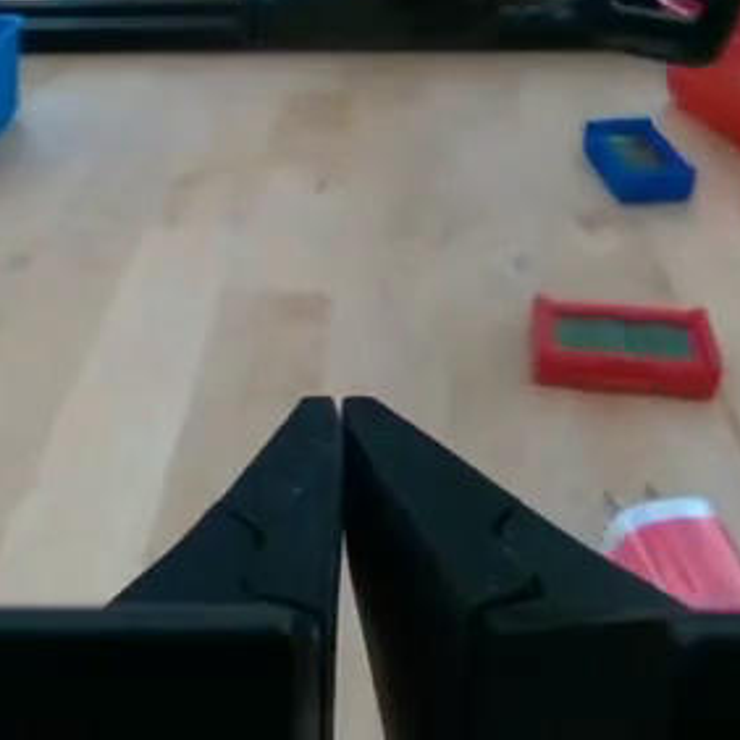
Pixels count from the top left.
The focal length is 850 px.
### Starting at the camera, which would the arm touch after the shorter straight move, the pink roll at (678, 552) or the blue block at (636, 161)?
the pink roll

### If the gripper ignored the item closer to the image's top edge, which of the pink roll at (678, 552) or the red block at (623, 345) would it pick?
the pink roll

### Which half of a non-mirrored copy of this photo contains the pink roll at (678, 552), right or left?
right

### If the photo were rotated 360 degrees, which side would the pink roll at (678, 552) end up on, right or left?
right

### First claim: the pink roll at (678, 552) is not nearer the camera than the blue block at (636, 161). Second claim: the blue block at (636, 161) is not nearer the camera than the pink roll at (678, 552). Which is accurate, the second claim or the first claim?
the second claim

